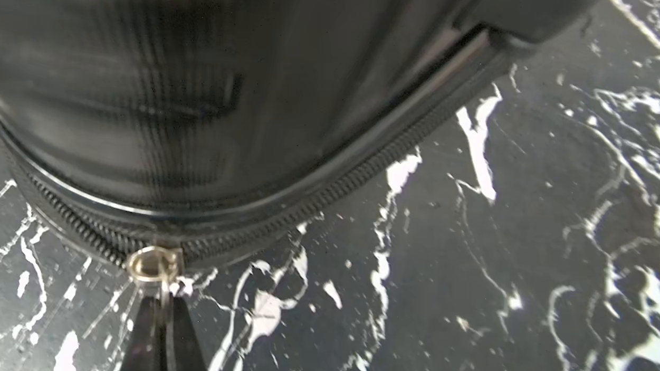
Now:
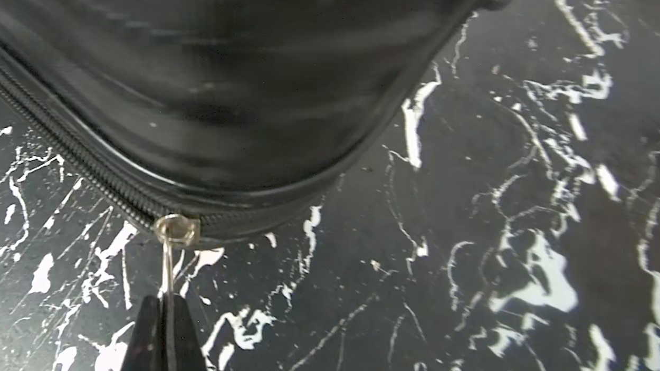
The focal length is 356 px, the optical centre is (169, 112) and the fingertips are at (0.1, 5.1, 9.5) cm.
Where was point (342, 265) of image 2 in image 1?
[423, 326]
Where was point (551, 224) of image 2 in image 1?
out of view
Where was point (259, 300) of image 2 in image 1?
out of view
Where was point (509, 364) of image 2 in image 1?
out of view
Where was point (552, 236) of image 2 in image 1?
out of view
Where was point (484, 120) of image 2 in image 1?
[559, 138]
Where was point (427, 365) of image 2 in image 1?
out of view
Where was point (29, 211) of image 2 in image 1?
[46, 279]
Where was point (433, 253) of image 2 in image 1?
[529, 304]
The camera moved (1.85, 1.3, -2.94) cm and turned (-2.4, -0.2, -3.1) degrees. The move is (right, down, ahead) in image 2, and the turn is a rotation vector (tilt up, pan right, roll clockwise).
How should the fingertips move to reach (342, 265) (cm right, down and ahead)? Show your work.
Same point in image 1: (423, 326)
Lens distortion: small
Corrected for the turn = (423, 326) rotated by (2.4, 0.2, 3.1) degrees = (407, 320)
Disparity in x = 407 − 342 = 65 px
Pixels from centre = 407 − 169 = 238 px
Depth = (focal length × move right − pixels from centre × move ahead) ÷ disparity = (356 × 1.85 − 238 × (-2.94)) ÷ 65 = (658.6 − (-699.72)) ÷ 65 = 1358.32 ÷ 65 = 20.9 cm
Right of the camera ≈ 10.2 cm
Down from the camera ≈ 8.4 cm
From the fingertips = (right, down, depth) − fingertips = (10.2, 8.4, 20.9) − (0.1, 5.1, 9.5) = (10.1, 3.3, 11.4) cm
Between the fingers? no
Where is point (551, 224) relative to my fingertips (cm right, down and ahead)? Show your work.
Same point in image 1: out of view, so can't triangulate
Estimated depth ≈ 21.1 cm
Right of the camera ≈ 22.8 cm
Down from the camera ≈ 6.2 cm
From the fingertips = (right, down, depth) − fingertips = (22.8, 6.2, 21.1) − (0.1, 5.1, 9.5) = (22.7, 1.1, 11.6) cm
Between the fingers? no
